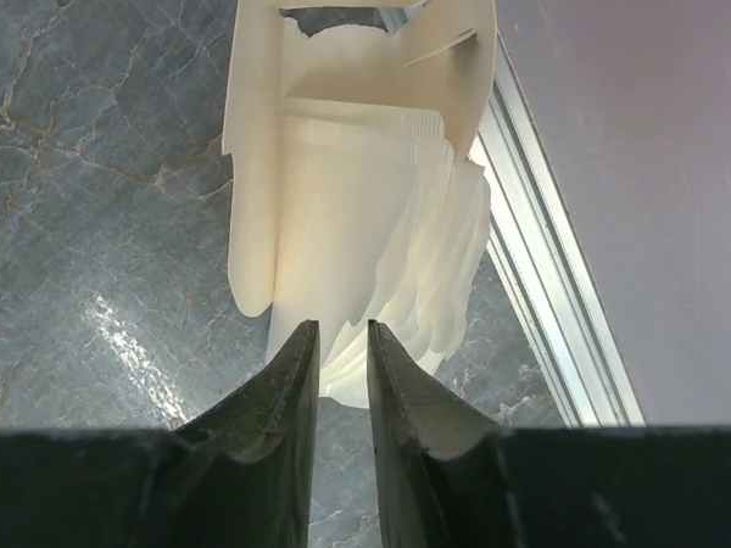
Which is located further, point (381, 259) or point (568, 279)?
point (568, 279)

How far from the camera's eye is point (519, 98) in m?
0.255

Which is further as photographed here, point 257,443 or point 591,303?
point 591,303

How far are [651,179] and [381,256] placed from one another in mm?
142

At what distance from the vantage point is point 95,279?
0.801 ft

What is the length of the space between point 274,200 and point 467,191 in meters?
0.102

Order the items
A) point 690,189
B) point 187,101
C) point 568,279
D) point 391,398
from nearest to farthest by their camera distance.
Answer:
point 391,398
point 690,189
point 187,101
point 568,279

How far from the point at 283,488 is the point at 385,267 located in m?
0.091

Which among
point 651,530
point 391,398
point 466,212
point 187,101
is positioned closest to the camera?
point 651,530

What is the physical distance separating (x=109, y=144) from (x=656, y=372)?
0.313 meters

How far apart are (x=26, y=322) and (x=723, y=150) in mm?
297

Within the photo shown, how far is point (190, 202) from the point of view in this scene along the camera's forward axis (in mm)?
241

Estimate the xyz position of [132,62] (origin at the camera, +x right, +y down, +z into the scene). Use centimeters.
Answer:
(-10.1, -9.1, 22.2)

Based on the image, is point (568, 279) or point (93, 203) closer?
point (93, 203)

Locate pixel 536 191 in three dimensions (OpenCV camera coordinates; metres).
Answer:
(0.086, -0.042, 0.268)

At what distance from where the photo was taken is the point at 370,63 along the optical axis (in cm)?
22.7

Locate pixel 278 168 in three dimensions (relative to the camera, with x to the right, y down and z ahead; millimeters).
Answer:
(-36, -44, 217)

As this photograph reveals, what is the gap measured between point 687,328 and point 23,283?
31.5 centimetres

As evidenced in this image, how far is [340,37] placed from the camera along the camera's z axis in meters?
0.228

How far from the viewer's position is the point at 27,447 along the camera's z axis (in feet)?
0.109

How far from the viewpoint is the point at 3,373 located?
249 mm

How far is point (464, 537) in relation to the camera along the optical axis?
0.042m

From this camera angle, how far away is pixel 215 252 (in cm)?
24.9
